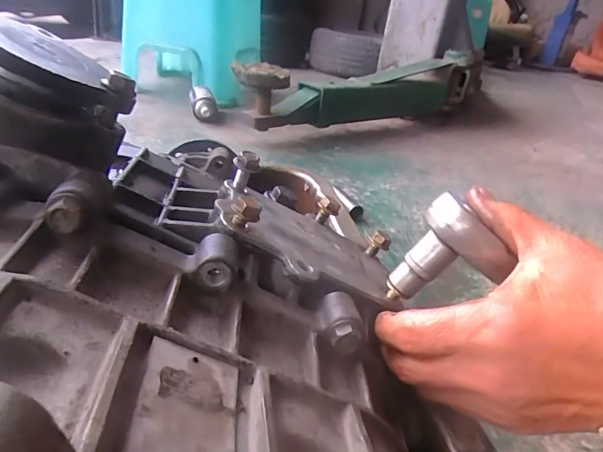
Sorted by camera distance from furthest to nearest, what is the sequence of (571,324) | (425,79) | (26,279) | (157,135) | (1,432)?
(425,79), (157,135), (571,324), (26,279), (1,432)

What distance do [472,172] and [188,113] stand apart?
2.308 feet

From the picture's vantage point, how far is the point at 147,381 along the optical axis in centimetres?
14.5

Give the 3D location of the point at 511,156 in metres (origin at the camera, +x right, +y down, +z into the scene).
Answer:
(0.543, -0.180, 1.178)

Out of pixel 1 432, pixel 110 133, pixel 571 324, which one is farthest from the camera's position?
pixel 110 133

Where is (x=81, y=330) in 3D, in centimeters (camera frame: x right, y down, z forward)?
(-7.5, 3.6, 14.8)

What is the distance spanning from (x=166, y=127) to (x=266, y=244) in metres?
0.853

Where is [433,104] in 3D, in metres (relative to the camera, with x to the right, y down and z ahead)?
(0.391, -0.362, 1.349)

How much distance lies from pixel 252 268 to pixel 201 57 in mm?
1050

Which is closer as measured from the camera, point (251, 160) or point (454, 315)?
point (454, 315)

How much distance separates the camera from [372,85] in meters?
1.103

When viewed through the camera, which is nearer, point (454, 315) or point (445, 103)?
point (454, 315)

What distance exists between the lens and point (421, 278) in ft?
0.837

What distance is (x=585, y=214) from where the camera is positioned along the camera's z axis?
2.780 ft

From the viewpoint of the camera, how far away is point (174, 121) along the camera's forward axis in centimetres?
105.3

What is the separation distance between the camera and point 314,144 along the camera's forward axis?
1056 mm

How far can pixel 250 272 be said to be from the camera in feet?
0.735

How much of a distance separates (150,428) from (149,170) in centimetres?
19.2

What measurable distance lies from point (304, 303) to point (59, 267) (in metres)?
0.115

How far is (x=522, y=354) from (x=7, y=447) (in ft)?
0.609

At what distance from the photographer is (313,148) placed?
3.386ft

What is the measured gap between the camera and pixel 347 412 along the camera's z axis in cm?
18.2

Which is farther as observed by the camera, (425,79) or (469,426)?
(425,79)
